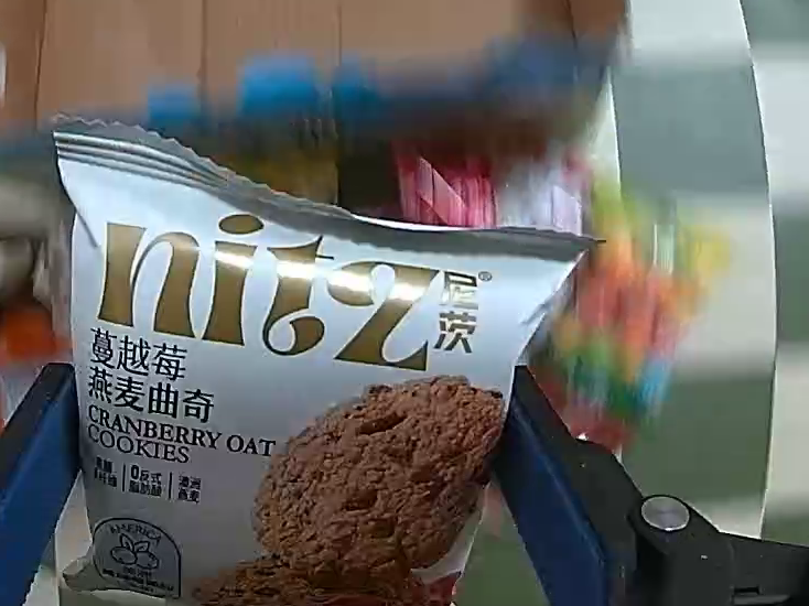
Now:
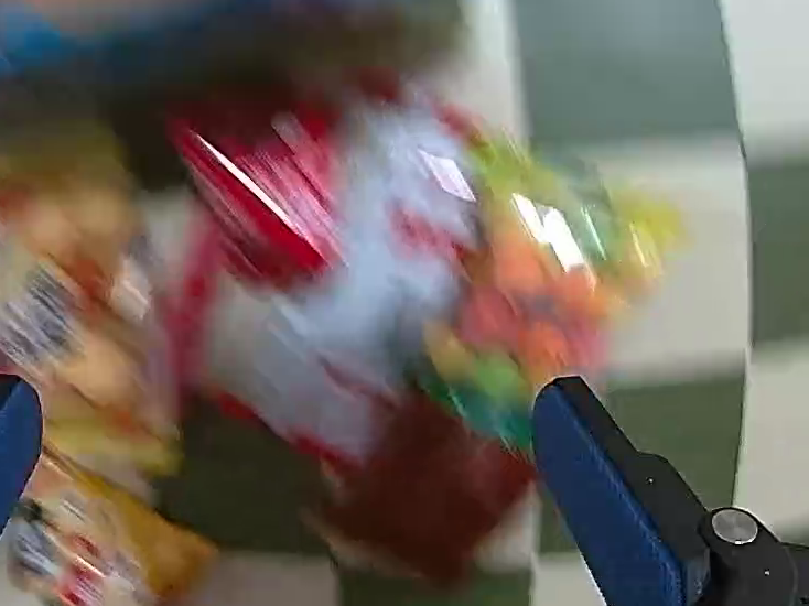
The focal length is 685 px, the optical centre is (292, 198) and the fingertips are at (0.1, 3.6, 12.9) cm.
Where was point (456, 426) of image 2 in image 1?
[565, 402]
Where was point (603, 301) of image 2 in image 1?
[672, 311]
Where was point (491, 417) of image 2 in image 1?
[593, 393]
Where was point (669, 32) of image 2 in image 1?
[720, 116]
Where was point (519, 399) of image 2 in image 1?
[615, 380]
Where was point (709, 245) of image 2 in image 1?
[747, 273]
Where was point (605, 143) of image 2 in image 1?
[673, 192]
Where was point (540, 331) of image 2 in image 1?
[629, 328]
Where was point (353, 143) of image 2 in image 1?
[505, 182]
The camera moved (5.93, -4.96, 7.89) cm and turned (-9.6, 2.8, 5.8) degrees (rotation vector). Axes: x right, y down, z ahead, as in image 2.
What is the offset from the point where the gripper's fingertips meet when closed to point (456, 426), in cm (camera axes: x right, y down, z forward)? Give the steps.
In image 1: (565, 402)
Lens distortion: significant, but it mostly cancels in the depth
Without the rotation = (565, 402) rotated by (9.6, -2.8, -5.8) degrees = (532, 254)
Disparity in y = 254 - 426 = -172 px
Pixels from centre = 254 - 198 = 56 px
Depth = (focal length · move down - pixels from centre · move ahead) / disparity = (685 · (-4.96) - 56 · 7.89) / (-172) = (-3397.6 - 441.84) / (-172) = -3839.44 / (-172) = 22.3 cm
Right of the camera ≈ 5.7 cm
Down from the camera ≈ 7.9 cm
Offset = (right, down, depth) - fingertips = (5.7, 7.9, 22.3) - (0.1, 3.6, 12.9) = (5.6, 4.3, 9.4) cm
Between the fingers? no
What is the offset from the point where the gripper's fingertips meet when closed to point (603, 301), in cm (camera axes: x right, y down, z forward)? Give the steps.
In image 1: (672, 311)
Lens distortion: significant, but it mostly cancels in the depth
Without the rotation = (672, 311) rotated by (9.6, -2.8, -5.8) degrees = (630, 158)
Disparity in y = 158 - 301 = -143 px
Pixels from centre = 158 - 198 = -40 px
Depth = (focal length · move down - pixels from centre · move ahead) / disparity = (685 · (-4.96) - (-40) · 7.89) / (-143) = (-3397.6 - (-315.6)) / (-143) = -3082 / (-143) = 21.6 cm
Right of the camera ≈ 10.6 cm
Down from the camera ≈ 3.5 cm
Offset = (right, down, depth) - fingertips = (10.6, 3.5, 21.6) - (0.1, 3.6, 12.9) = (10.5, -0.1, 8.7) cm
Between the fingers? no
